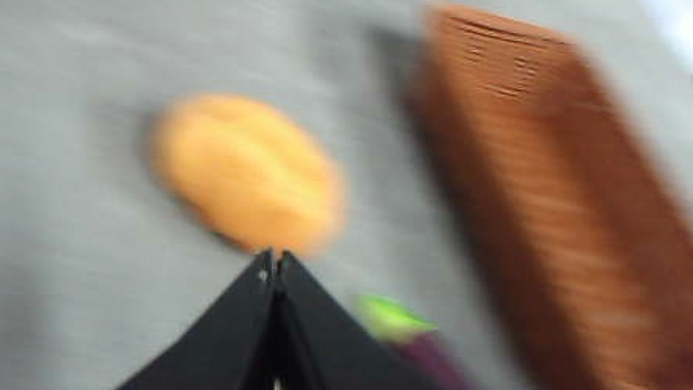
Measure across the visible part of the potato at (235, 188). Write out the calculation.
Actual size ~ 6.4 cm
Edges: (206, 225), (291, 120)
Size in pixels = sqrt((291 - 206)**2 + (225 - 120)**2) = 135 px
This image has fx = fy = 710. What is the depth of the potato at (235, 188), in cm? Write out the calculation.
Distance = focal length * actual size / size in pixels = 710 * 6.4 / 135 = 33.7 cm
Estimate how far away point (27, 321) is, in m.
0.270
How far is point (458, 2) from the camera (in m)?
0.666
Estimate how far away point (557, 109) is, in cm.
57.4
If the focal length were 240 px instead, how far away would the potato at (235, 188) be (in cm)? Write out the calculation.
Distance = focal length * actual size / size in pixels = 240 * 6.4 / 135 = 11.4 cm
